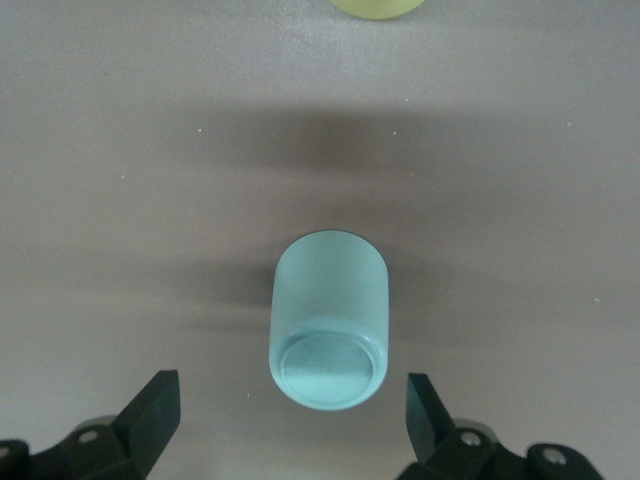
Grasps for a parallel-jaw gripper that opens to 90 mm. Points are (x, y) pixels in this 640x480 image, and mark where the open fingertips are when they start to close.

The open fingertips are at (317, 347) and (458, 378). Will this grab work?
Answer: No

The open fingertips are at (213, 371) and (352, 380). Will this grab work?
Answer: No

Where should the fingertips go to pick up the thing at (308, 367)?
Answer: [[253, 318], [404, 325]]

